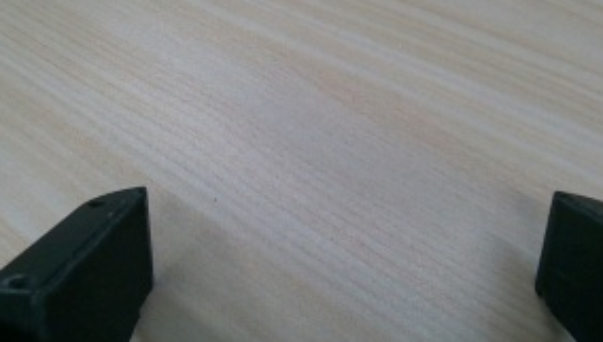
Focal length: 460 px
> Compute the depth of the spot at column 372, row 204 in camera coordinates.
4.5 in.
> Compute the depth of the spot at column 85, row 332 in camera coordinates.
2.5 in.
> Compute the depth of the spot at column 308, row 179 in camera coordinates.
4.6 in.
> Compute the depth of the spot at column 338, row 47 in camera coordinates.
5.4 in.
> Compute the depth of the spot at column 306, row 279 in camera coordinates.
4.1 in.
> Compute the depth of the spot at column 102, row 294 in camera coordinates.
2.7 in.
